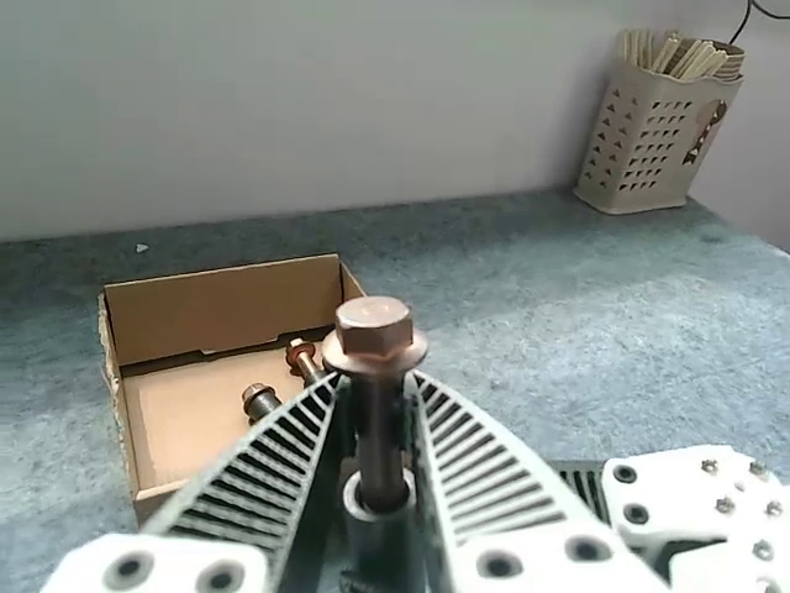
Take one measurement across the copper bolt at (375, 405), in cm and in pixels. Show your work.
Real size ≈ 4.8 cm
Endpoints: (375, 297), (375, 512)
Apparent size = 512 − 297 = 215 px
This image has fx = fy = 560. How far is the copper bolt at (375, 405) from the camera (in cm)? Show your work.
Depth = focal length × real size / apparent size = 560 × 4.8 / 215 = 12.5 cm
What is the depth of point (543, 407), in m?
0.38
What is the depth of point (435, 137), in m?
0.57
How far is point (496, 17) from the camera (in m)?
0.52
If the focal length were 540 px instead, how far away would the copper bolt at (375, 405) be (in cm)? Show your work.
Depth = focal length × real size / apparent size = 540 × 4.8 / 215 = 12.1 cm
